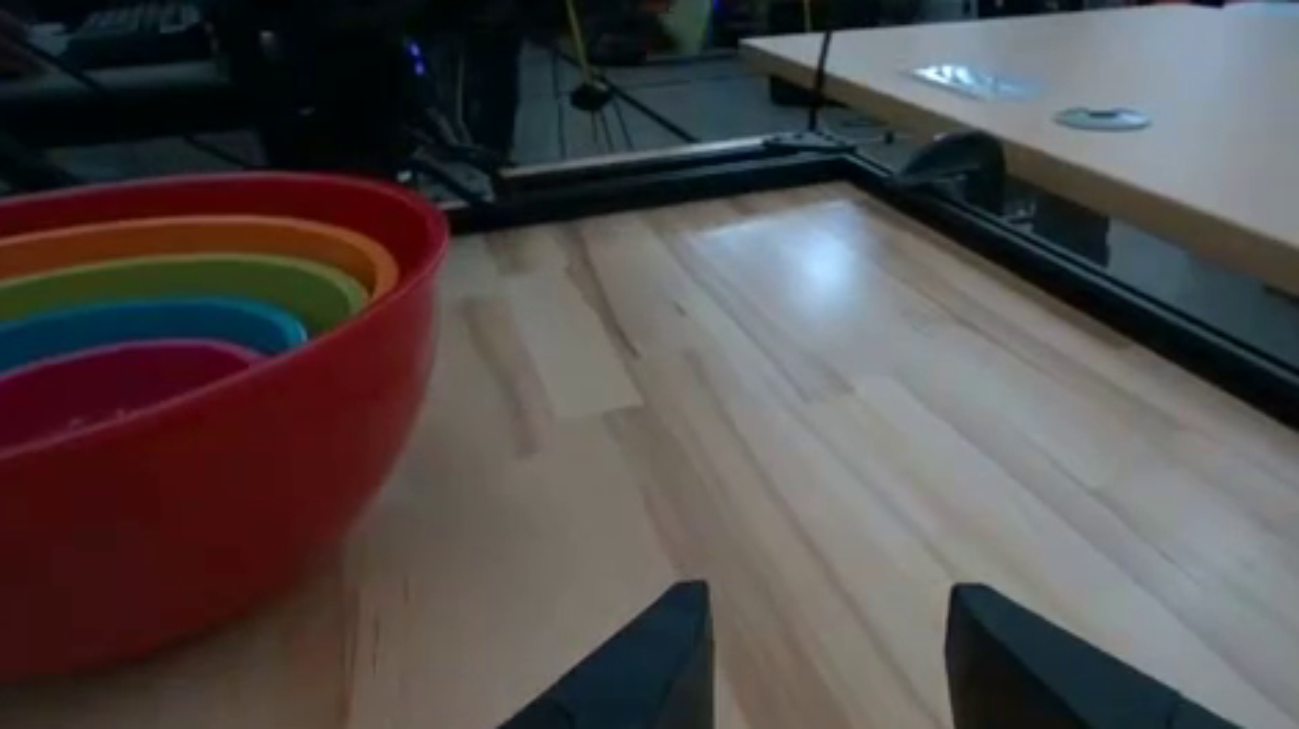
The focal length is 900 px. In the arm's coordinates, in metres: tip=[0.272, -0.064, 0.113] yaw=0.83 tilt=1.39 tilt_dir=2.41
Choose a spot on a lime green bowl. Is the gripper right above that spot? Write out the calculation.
Lime green bowl: at (302, 285)
Spot straight below the gripper: below the picture
Gap right in the picture ≈ -0.183 m
Gap up in the picture ≈ 0.249 m
Picture right, in the arm's axes = (cos(yaw), sin(yaw)) = (cos(0.83), sin(0.83)) = (0.675, 0.738)
Picture up, in the arm's axes = (-sin(yaw), cos(yaw)) = (-0.738, 0.675)
Move = gap right · picture right + gap up · picture up = -0.183 · (0.675, 0.738) + 0.249 · (-0.738, 0.675) = (-0.307, 0.033) m
Goal = tip + move = (0.272, -0.064) + (-0.307, 0.033) = (-0.035, -0.031) m
Distance to move = √((-0.307)² + 0.033²) = 0.309 m
Lined up (within 0.02 m)? 0.309 ≥ 0.02, so no
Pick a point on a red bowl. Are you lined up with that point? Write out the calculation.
Red bowl: at (62, 550)
Spot straight below the gripper: below the picture
Gap right in the picture ≈ -0.178 m
Gap up in the picture ≈ 0.089 m
Picture right, in the arm's axes = (cos(yaw), sin(yaw)) = (cos(0.83), sin(0.83)) = (0.675, 0.738)
Picture up, in the arm's axes = (-sin(yaw), cos(yaw)) = (-0.738, 0.675)
Move = gap right · picture right + gap up · picture up = -0.178 · (0.675, 0.738) + 0.089 · (-0.738, 0.675) = (-0.186, -0.071) m
Goal = tip + move = (0.272, -0.064) + (-0.186, -0.071) = (0.086, -0.135) m
Distance to move = √((-0.186)² + (-0.071)²) = 0.199 m
Lined up (within 0.02 m)? 0.199 ≥ 0.02, so no
